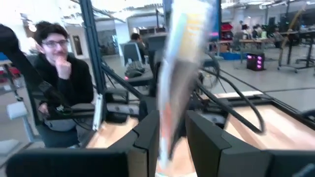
Is the closest approach of the TCP's axis to the wrapped brush @ <180, 68> within 15 millimetres? no
What depth would a depth sensor at the camera report for the wrapped brush @ <180, 68>? Tell me briefly. Roughly 102 millimetres from the viewpoint.
